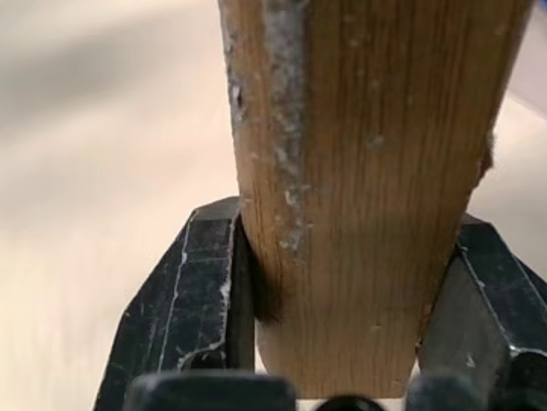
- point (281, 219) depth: 0.07 m
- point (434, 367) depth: 0.09 m
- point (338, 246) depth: 0.07 m
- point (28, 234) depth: 0.24 m
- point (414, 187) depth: 0.07 m
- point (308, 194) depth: 0.07 m
